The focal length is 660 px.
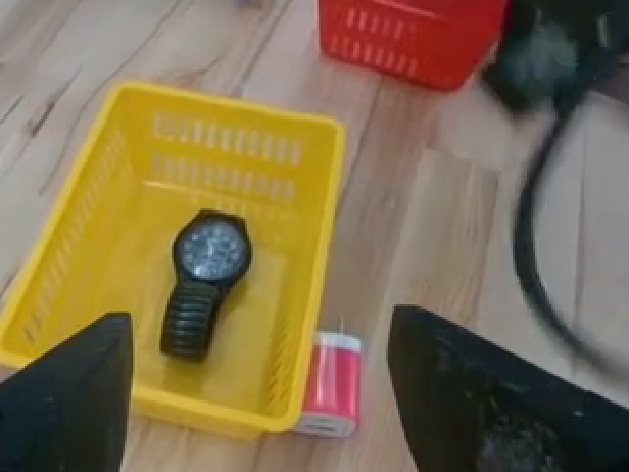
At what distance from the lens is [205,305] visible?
0.933ft

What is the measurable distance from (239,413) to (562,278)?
0.20 m

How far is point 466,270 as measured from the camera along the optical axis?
13.61 inches

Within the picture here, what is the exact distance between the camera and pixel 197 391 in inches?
11.16

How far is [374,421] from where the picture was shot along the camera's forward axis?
291 mm

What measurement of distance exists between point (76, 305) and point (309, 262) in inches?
4.16

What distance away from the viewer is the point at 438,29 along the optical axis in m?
0.38

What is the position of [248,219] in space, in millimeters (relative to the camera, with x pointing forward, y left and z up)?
(341, 35, 8)

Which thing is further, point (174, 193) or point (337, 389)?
point (174, 193)

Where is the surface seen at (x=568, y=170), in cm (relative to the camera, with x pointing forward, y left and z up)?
(39.9, -14.1, 3.7)

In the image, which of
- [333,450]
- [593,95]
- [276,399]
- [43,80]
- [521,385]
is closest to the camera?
[521,385]

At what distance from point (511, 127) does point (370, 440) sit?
217mm

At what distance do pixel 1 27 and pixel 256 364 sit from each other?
285 mm

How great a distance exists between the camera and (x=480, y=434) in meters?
0.08

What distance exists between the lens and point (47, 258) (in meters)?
0.25

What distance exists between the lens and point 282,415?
22.5 cm

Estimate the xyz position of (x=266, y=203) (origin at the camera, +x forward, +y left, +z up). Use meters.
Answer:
(0.344, 0.026, 0.017)

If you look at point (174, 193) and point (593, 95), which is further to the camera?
point (593, 95)

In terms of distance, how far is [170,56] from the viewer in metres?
0.41

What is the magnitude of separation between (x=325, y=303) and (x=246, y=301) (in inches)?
1.50

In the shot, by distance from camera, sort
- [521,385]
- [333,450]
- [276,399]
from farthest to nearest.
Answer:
[333,450] > [276,399] > [521,385]

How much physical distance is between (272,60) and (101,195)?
0.563ft

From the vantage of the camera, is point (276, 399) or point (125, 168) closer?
point (276, 399)
